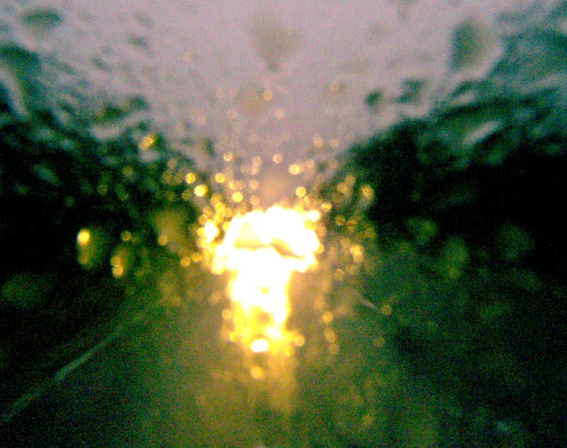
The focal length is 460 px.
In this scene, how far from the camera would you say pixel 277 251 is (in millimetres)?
23101

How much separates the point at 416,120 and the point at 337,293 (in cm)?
3535

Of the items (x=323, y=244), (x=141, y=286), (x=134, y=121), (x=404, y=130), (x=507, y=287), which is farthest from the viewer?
(x=134, y=121)

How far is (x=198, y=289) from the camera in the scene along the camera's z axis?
10967mm

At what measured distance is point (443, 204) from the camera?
96.9ft

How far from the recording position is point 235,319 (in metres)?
7.38

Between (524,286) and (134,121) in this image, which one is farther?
(134,121)

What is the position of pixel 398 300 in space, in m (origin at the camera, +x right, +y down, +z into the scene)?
(2.27, 1.54, 9.21)

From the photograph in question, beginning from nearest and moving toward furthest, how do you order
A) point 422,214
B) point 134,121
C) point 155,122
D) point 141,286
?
point 141,286 → point 422,214 → point 134,121 → point 155,122

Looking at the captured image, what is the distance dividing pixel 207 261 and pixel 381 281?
8948mm

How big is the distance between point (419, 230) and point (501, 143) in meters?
7.51

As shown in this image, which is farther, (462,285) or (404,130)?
(404,130)

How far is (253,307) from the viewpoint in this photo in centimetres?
862

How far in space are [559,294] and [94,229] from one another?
62.4 ft

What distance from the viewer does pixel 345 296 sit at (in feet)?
32.3

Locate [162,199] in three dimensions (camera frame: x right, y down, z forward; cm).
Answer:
(-819, -164, 3035)

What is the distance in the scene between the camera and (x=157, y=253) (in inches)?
1061

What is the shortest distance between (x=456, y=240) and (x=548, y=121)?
305 inches

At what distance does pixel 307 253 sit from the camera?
21.5 meters

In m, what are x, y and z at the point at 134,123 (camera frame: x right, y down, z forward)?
(-18.34, -12.18, 54.85)

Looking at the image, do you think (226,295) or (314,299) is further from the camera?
(226,295)

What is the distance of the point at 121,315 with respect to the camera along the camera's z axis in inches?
333

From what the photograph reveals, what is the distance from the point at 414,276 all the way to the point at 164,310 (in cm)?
699
